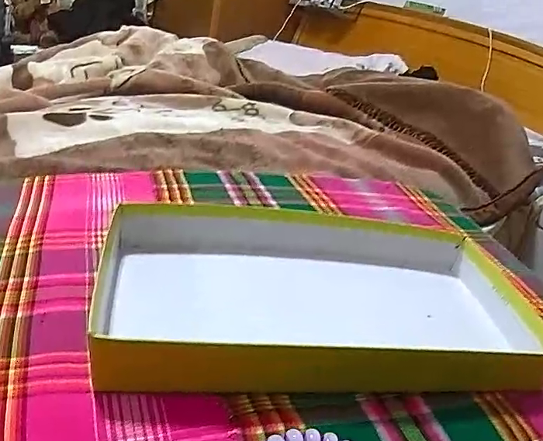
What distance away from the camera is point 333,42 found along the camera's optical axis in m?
2.005

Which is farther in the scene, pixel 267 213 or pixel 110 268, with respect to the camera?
pixel 267 213

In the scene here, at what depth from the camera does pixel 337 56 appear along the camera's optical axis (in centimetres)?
170.0

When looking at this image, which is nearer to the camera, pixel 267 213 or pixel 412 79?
pixel 267 213

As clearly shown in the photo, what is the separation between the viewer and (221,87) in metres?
1.199

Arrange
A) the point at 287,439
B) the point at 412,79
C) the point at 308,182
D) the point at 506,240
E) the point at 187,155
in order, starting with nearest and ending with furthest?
the point at 287,439
the point at 308,182
the point at 187,155
the point at 506,240
the point at 412,79

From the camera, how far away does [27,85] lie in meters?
1.107

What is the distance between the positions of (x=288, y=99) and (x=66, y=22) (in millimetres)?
1565

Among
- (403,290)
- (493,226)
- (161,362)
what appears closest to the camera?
(161,362)

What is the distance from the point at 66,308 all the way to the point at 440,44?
5.375 ft

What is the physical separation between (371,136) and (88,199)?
0.725 meters

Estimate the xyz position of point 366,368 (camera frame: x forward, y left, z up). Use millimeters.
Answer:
(228, -48, -73)

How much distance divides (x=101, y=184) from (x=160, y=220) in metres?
0.136

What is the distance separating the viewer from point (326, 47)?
2.044m

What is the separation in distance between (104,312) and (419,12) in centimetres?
175.4

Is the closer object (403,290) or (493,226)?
(403,290)

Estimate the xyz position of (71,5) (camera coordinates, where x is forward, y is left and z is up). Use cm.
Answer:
(225.7, 102.1, 124.8)

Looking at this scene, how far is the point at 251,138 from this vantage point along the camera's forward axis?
839 mm

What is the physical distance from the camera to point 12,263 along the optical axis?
0.296m

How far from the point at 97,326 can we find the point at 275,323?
0.110m

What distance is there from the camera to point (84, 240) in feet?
1.108

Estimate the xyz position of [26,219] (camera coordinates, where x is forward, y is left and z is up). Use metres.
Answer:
(0.357, 0.198, 0.012)

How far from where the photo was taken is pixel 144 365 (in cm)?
20.4
